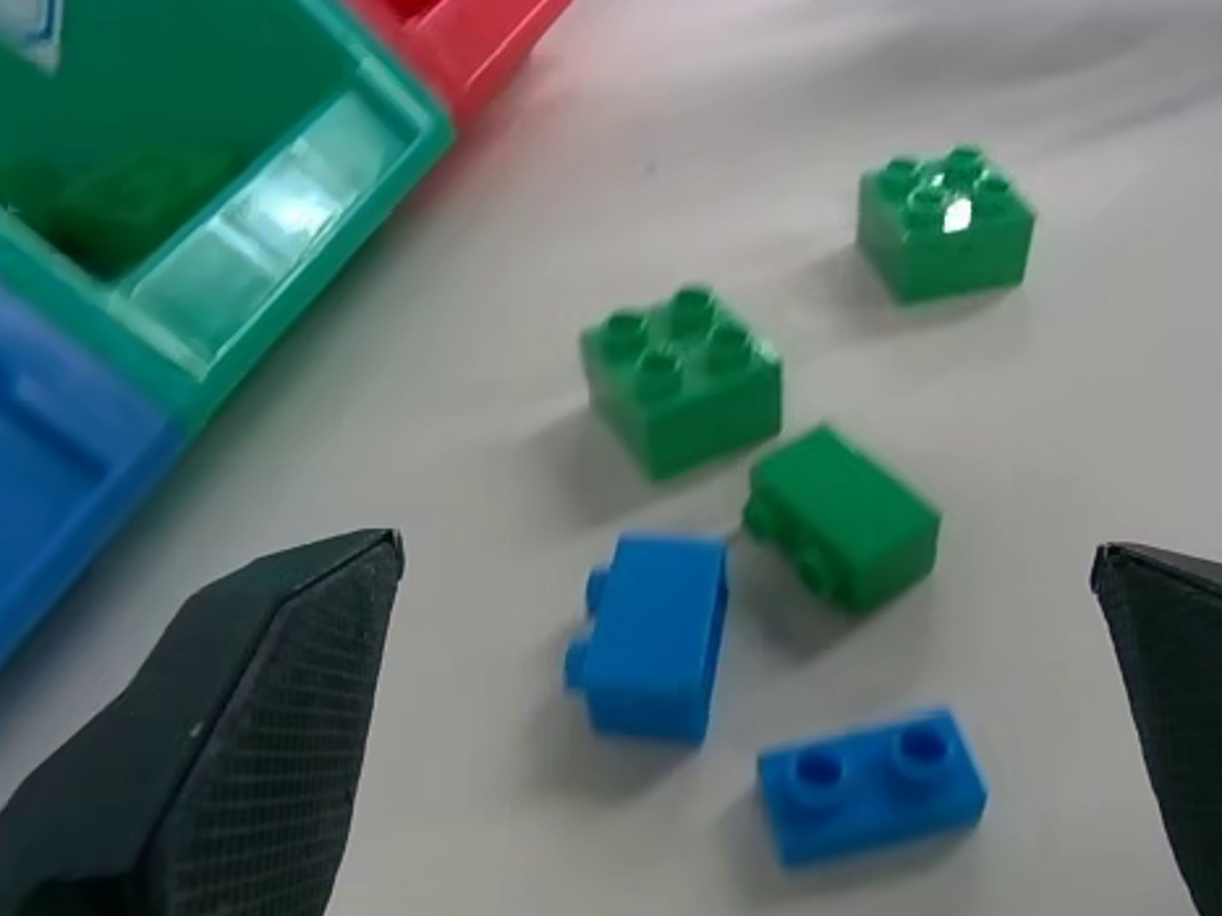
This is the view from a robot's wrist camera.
How far is the green block near (681, 375) located from the blue block near (862, 791)?
A) 9.5 cm
B) 15.8 cm
Answer: A) 9.5 cm
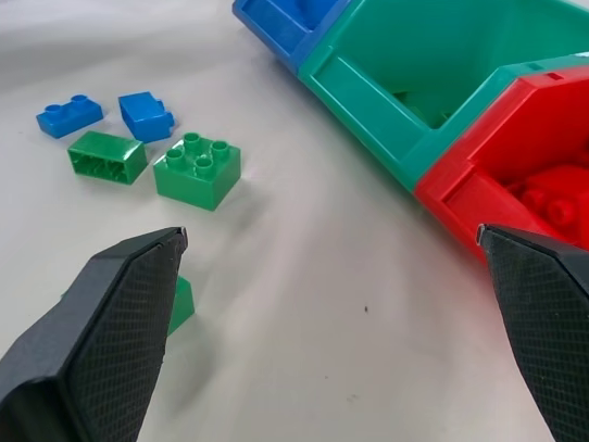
How far is the green block near (196, 173) located from the blue block near (58, 121)?
A) 45.1 cm
B) 9.8 cm
C) 21.0 cm
Answer: B) 9.8 cm
